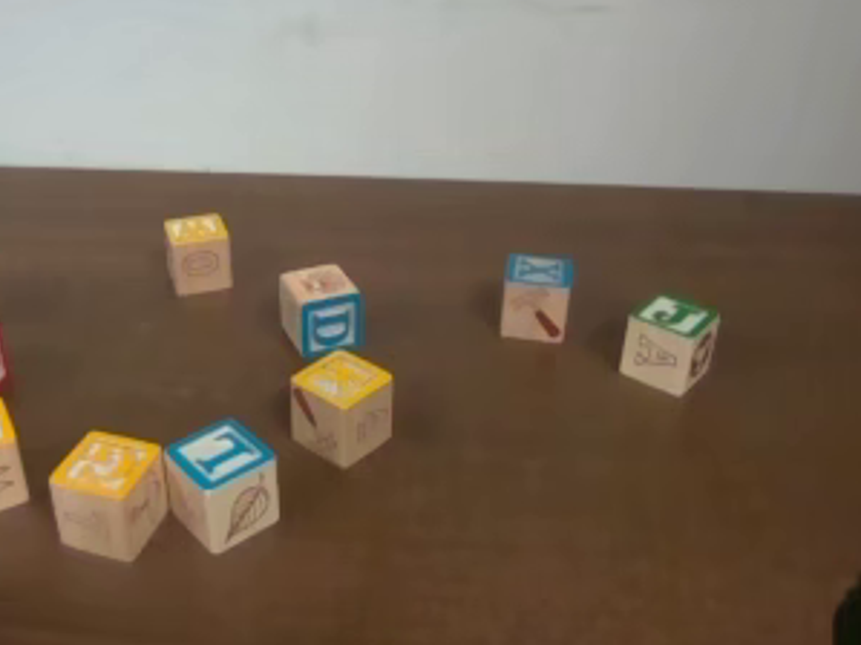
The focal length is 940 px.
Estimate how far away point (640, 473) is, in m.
0.37
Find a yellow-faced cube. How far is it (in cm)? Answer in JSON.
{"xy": [341, 393], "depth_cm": 37.0}
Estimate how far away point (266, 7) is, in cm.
59.2
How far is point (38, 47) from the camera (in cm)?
62.1
